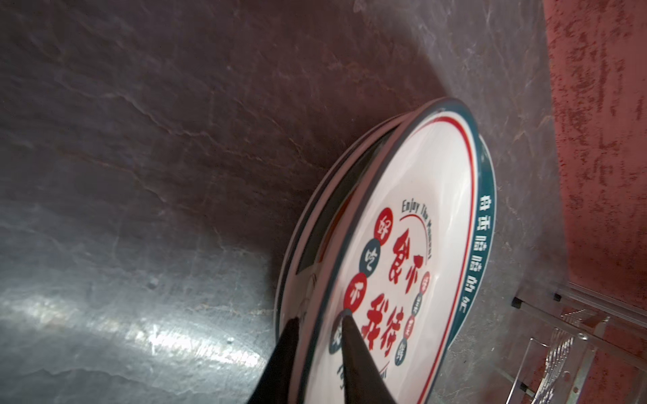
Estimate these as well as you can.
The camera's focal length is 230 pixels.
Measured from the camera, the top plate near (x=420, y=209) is 154mm away.
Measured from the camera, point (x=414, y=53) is 150mm away.
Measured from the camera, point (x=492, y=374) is 418mm away.
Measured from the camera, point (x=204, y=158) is 98mm away.
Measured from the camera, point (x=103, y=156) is 82mm away.
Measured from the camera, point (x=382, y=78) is 141mm away.
